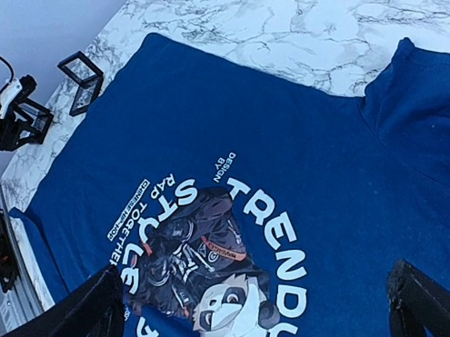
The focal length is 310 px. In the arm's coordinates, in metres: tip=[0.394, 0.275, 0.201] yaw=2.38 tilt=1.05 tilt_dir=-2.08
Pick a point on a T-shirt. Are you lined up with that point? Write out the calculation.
T-shirt: pixel (255, 203)
Where the gripper would land if it went straight down: (337, 288)
Error right in the picture ~ -0.071 m
Error up in the picture ~ 0.088 m
Picture right, in the arm's axes = (cos(yaw), sin(yaw)) = (cos(2.38), sin(2.38)) = (-0.724, 0.690)
Picture up, in the arm's axes = (-sin(yaw), cos(yaw)) = (-0.690, -0.724)
Move = error right * picture right + error up * picture up = -0.071 * (-0.724, 0.690) + 0.088 * (-0.690, -0.724) = (-0.009, -0.113) m
Target = tip + move = (0.394, 0.275) + (-0.009, -0.113) = (0.385, 0.162) m
Distance to move = sqrt((-0.009)**2 + (-0.113)**2) = 0.113 m
Lined up (within 0.02 m)? 0.113 >= 0.02, so no
